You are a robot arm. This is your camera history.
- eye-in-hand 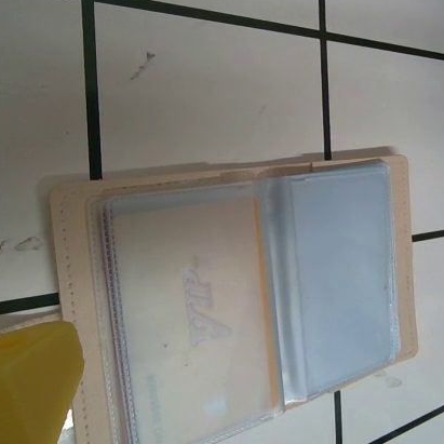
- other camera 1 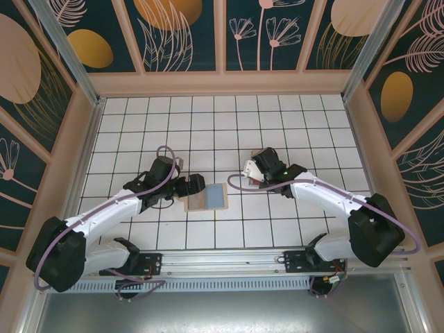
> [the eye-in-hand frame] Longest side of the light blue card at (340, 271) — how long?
Looks like 98 mm.
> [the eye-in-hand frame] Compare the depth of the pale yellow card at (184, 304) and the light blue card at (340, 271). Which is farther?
My answer is the light blue card.
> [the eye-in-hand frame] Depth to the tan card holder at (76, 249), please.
Roughly 138 mm from the viewpoint.
